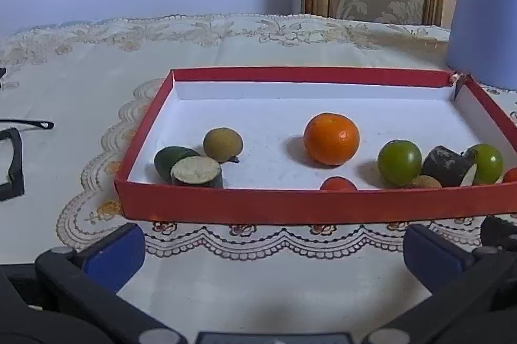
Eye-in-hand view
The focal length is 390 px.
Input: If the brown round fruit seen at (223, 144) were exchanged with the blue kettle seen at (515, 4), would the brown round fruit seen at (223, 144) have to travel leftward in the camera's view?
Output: no
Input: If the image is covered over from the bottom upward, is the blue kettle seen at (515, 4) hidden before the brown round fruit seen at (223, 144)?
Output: no
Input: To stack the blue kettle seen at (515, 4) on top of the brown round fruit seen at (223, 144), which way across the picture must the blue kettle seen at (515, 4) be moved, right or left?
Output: left
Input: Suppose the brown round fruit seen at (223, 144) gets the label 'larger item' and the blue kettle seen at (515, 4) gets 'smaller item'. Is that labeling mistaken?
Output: yes
